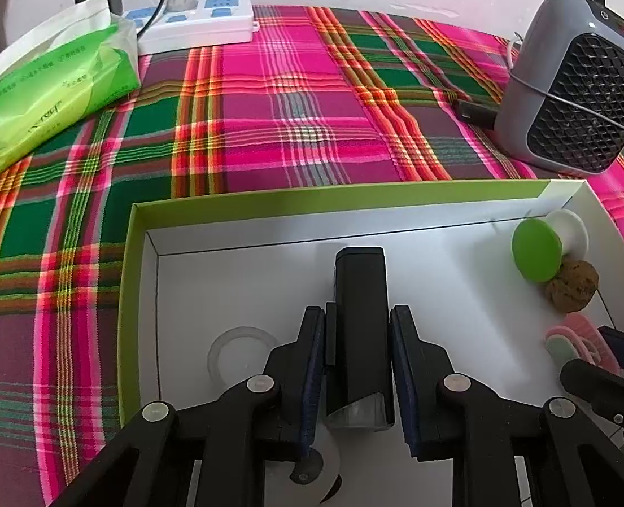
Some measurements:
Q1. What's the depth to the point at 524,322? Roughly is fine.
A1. approx. 6 inches

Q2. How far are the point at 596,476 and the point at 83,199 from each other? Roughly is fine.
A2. approx. 9 inches

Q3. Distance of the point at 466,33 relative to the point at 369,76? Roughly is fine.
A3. approx. 10 inches

